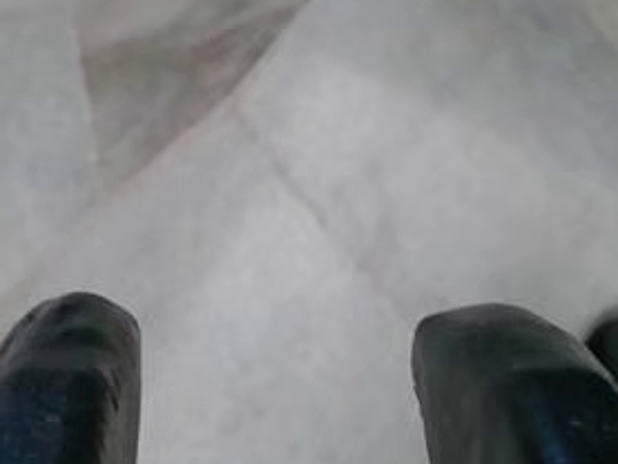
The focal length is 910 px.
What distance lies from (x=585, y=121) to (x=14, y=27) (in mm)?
448

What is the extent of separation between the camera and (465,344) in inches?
3.47

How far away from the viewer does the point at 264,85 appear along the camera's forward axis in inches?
26.85

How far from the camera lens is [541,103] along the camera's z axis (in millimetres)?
646

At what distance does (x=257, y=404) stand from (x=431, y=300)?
0.472 feet

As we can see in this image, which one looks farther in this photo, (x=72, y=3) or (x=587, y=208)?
(x=72, y=3)

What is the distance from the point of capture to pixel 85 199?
0.692m

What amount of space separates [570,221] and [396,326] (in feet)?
0.448

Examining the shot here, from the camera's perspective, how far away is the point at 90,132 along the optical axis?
0.699 metres

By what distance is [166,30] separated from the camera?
0.703 meters

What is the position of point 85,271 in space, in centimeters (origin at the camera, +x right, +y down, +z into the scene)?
(-17.3, 3.0, 68.2)

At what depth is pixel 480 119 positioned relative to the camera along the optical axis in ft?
2.134

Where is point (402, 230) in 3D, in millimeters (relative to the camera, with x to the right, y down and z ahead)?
(64, 0, 646)

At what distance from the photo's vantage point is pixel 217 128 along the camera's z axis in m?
0.683

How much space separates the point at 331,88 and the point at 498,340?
60.0 cm

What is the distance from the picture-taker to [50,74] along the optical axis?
2.339 feet

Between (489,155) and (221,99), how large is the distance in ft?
0.660

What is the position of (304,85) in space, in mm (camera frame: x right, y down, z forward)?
(-5, -108, 676)

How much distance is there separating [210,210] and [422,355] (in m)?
0.581
